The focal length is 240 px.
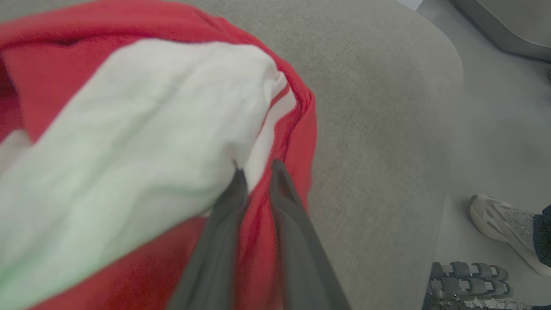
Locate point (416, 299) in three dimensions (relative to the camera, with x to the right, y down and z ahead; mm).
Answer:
(82, 84, 137)

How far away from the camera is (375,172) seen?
0.167m

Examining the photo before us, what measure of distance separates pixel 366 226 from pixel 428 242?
0.046m

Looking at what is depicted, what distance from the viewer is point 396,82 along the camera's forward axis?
0.227 metres

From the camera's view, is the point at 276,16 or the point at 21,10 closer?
the point at 21,10

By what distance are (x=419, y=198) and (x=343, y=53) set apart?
5.73 inches

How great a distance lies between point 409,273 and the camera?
14.3 cm

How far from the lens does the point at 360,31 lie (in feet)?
0.848

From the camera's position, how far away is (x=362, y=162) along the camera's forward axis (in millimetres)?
167

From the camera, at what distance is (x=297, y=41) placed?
213 mm

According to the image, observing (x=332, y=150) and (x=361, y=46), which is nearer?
(x=332, y=150)

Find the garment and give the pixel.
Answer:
(55, 66)

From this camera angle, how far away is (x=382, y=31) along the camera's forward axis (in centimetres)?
27.0

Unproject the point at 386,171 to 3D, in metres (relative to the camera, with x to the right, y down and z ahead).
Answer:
(0.079, 0.012, 0.172)

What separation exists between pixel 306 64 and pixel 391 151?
99 mm

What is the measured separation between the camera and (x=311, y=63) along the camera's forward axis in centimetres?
20.3
